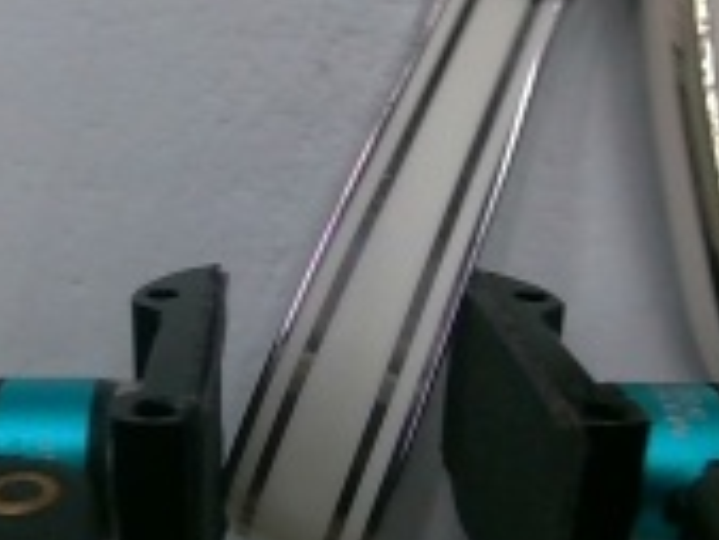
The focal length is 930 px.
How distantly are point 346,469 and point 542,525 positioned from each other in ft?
0.13

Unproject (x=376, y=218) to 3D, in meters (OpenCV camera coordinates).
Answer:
(0.002, -0.006, 0.117)

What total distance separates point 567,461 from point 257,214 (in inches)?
2.37

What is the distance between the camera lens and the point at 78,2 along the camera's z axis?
124 mm

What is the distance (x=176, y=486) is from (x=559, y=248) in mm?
65

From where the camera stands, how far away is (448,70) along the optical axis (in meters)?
0.12

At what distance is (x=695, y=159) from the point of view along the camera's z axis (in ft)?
0.35

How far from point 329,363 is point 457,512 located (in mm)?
24

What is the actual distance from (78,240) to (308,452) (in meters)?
0.04

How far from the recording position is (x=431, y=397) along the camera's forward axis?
115 mm

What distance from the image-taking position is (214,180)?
12.1 cm

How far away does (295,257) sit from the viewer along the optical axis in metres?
0.12

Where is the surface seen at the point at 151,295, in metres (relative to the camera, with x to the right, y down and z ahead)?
(-0.022, 0.003, 0.093)

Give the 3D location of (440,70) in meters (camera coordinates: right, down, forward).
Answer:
(0.010, -0.025, 0.118)

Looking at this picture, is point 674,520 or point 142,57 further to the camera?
point 142,57

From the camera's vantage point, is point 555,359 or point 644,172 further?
point 644,172

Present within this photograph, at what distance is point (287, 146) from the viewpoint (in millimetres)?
121

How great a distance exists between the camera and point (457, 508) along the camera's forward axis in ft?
0.37

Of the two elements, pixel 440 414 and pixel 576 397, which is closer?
pixel 576 397

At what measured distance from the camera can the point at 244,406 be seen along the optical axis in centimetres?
11.6
